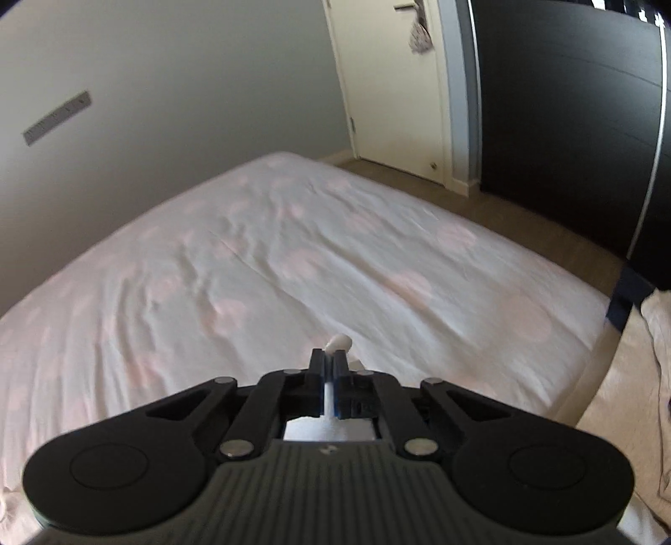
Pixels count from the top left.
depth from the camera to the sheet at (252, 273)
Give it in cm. 51.4
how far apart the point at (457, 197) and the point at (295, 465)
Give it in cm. 166.5
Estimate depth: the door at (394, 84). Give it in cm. 146.2
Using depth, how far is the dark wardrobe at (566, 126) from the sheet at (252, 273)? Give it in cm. 129.4
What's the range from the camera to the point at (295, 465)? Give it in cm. 5.1
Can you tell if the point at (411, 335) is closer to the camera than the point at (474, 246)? Yes.
